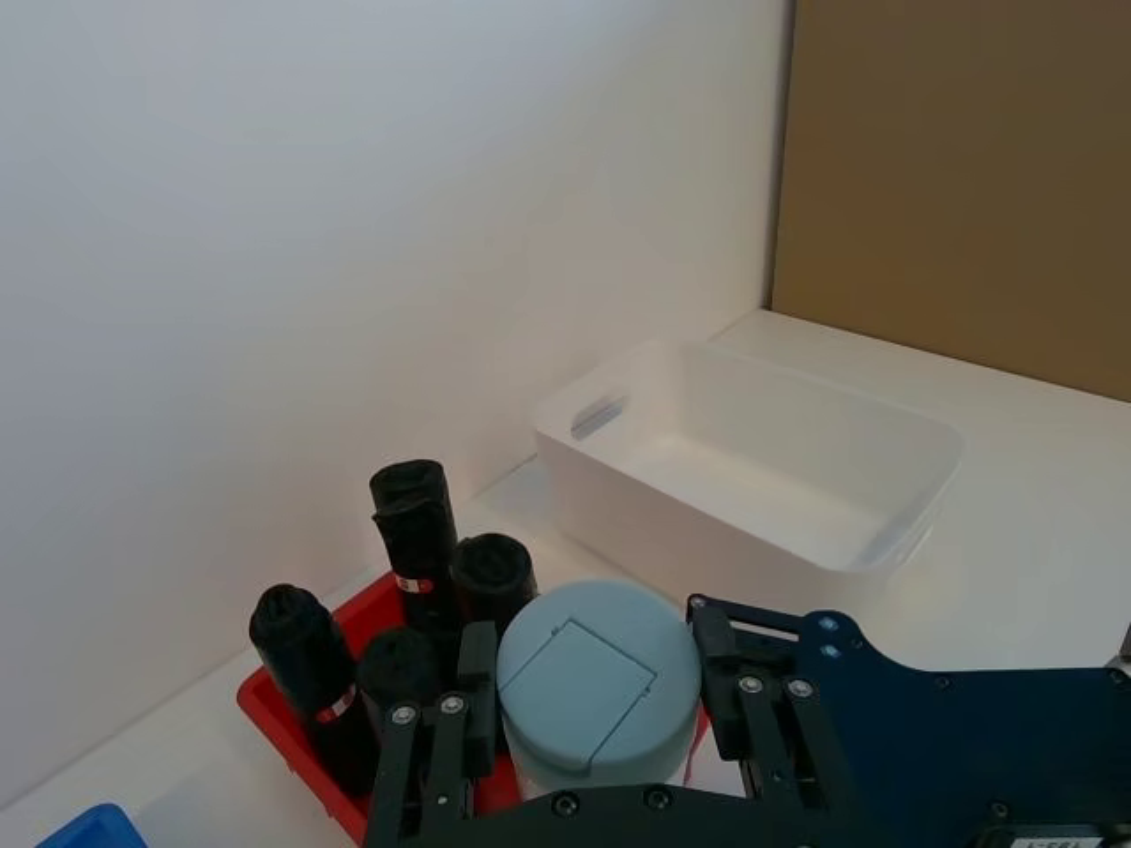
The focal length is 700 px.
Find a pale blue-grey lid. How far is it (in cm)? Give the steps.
Location: (599, 691)
Edge pixels: (498, 694), (700, 672)
Span in the image = sqrt((700 - 498)**2 + (694 - 672)**2) = 203 px
Real span ~ 4.8 cm
Depth = focal length * real span / span in the image = 700 * 4.8 / 203 = 16.6 cm
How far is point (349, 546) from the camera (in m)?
0.567
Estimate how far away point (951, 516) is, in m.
0.582
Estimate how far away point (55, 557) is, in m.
0.404
